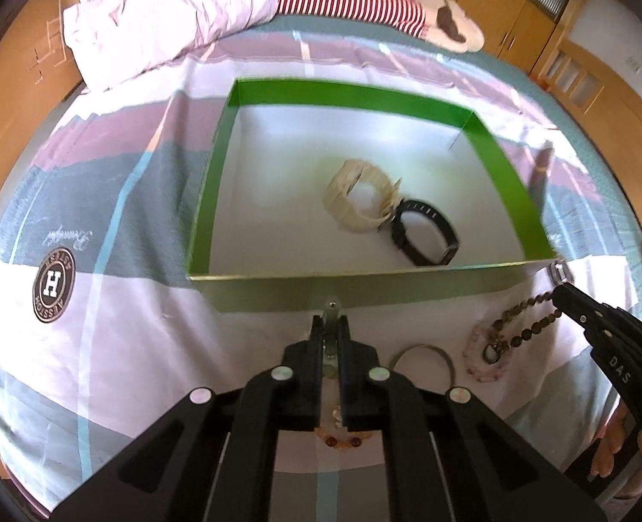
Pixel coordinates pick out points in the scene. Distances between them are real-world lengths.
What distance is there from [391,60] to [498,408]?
63.8 cm

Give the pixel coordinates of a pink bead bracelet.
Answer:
[477,361]

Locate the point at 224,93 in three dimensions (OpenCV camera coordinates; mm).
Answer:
(-140, -238, 302)

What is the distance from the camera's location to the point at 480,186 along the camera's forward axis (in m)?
0.256

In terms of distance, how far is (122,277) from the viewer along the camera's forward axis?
7.04 inches

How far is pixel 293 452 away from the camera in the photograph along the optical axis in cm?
14.6

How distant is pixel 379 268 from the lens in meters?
0.214

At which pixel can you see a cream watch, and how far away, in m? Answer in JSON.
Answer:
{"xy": [362, 199], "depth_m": 0.243}

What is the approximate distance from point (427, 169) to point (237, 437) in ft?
1.016

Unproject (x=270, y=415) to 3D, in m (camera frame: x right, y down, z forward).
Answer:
(-0.014, 0.042, 0.061)

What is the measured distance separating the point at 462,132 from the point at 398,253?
7.87 inches

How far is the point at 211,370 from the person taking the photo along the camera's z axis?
0.163 m

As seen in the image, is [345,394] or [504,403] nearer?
[345,394]

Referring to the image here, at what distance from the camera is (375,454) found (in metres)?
0.150

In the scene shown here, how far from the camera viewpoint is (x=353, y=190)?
0.246 metres

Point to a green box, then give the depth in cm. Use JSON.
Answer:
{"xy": [209, 207], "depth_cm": 15.6}

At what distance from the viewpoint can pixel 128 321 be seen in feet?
0.543

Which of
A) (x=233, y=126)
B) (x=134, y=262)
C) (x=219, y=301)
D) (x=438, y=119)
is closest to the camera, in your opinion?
(x=219, y=301)

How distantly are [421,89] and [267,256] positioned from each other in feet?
1.408

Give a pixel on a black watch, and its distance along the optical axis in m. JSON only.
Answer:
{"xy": [426, 237], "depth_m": 0.233}

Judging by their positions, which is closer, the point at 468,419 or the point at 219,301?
the point at 468,419
